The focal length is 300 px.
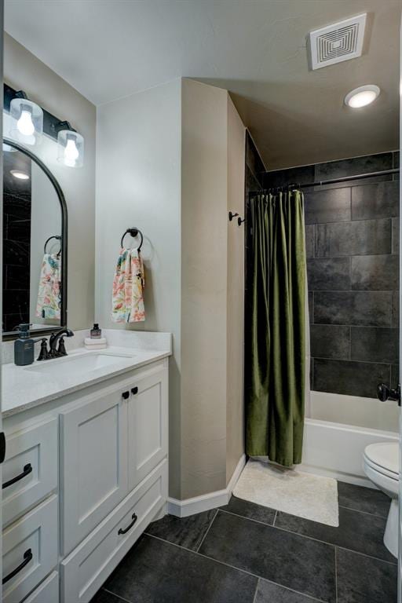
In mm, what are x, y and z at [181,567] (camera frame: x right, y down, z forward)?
(-89, 1235, 1400)

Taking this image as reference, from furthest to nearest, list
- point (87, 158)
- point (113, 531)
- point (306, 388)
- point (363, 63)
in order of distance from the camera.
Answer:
1. point (306, 388)
2. point (87, 158)
3. point (363, 63)
4. point (113, 531)

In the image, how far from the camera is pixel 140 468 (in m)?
1.45

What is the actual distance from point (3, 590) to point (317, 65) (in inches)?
97.8

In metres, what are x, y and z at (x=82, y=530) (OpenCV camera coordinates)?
(-0.44, 0.84, 1.11)

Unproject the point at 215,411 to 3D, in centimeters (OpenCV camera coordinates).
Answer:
(9, 66, 179)

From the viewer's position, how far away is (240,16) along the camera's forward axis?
1335 mm

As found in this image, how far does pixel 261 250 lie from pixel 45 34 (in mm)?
1697

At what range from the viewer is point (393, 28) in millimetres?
1386

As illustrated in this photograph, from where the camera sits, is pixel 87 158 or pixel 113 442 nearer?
pixel 113 442

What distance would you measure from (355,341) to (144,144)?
224cm

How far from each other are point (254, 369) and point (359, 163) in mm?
2003

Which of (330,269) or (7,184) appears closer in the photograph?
(7,184)

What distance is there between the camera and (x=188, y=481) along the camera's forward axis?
174 cm

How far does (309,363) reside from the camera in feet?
8.95

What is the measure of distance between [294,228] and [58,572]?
7.12 feet

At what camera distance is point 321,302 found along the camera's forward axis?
272cm

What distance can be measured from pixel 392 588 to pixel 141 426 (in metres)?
1.30

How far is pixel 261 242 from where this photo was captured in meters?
2.24

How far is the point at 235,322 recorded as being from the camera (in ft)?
6.58

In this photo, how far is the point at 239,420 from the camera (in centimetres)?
210

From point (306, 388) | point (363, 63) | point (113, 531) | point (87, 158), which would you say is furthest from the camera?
point (306, 388)

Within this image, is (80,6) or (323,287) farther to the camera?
(323,287)
